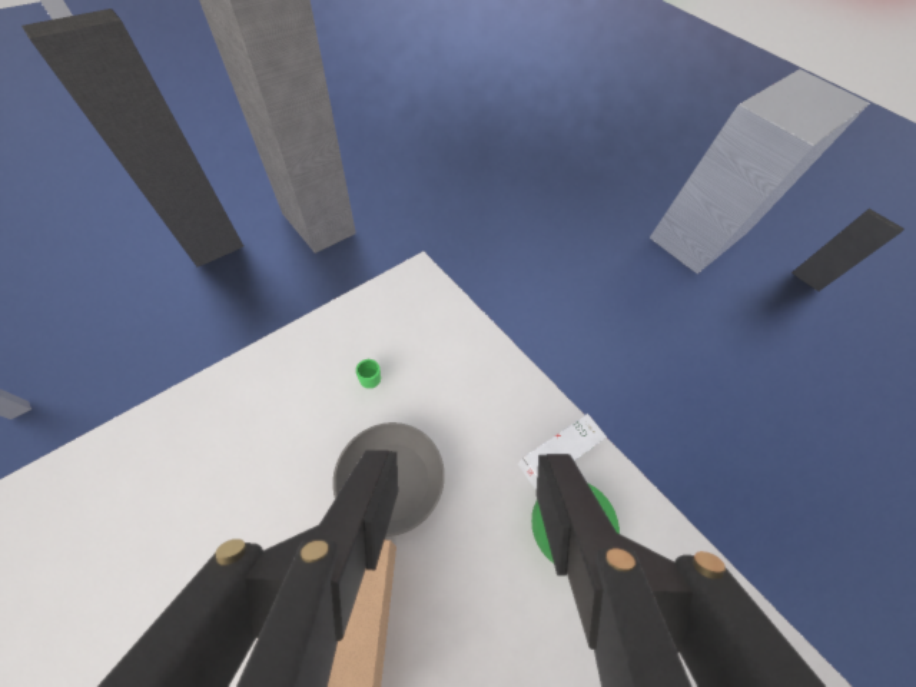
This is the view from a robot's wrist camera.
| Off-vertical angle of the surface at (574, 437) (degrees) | 90° |
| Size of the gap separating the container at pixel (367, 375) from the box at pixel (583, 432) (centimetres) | 21.5 cm |
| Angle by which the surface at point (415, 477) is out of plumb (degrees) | 90° |
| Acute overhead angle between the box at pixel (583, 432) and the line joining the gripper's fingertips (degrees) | 34° |
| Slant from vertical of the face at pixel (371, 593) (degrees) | 90° |
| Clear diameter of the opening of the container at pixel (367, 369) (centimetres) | 2.6 cm |
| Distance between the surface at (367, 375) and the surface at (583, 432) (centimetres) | 29.8 cm |
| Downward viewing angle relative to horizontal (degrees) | 60° |
